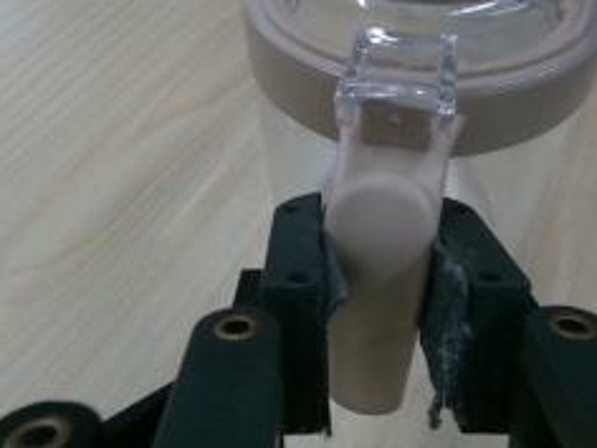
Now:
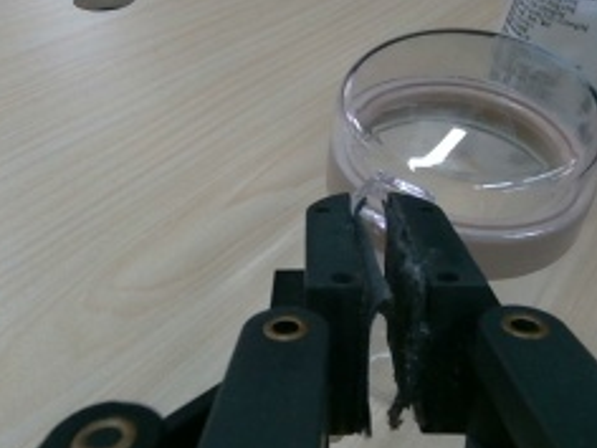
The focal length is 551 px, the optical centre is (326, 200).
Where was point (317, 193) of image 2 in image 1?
[243, 104]
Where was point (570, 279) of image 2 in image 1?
[551, 147]
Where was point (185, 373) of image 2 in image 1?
[112, 356]
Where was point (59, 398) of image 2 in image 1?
out of view
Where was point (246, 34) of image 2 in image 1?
out of view
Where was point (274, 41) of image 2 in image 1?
out of view
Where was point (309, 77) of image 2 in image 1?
out of view
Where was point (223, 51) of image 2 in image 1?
out of view
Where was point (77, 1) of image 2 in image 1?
out of view
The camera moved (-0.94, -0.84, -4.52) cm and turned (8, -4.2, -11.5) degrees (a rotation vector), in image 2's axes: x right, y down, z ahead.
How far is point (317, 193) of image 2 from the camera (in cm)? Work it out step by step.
Match in image 1: (243, 104)
Lens distortion: small
Corrected for the turn = (243, 104) rotated by (-8, 4.2, 11.5) degrees = (297, 172)
Shift in y = 172 - 193 = -21 px
Pixels from centre = 172 - 200 = -28 px
Depth = (focal length * move down - pixels from centre * move ahead) / shift = (551 * (-0.84) - (-28) * (-4.52)) / (-21) = (-462.84 - 126.56) / (-21) = -589.4 / (-21) = 28.1 cm
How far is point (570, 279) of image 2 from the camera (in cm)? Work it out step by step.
Match in image 1: (551, 147)
Lens distortion: small
Corrected for the turn = (551, 147) rotated by (-8, 4.2, 11.5) degrees = (599, 275)
Shift in x = 599 - 570 = 29 px
Pixels from centre = 599 - 326 = 273 px
Depth = (focal length * move right - pixels from centre * move ahead) / shift = (551 * (-0.94) - 273 * (-4.52)) / 29 = (-517.94 - (-1233.96)) / 29 = 716.02 / 29 = 24.7 cm
